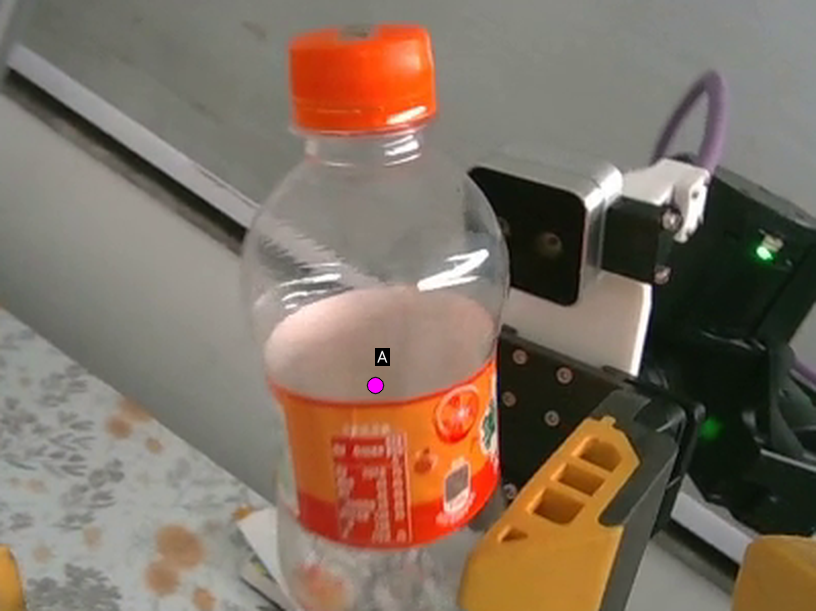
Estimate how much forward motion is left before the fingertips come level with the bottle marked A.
About 0.075 m.
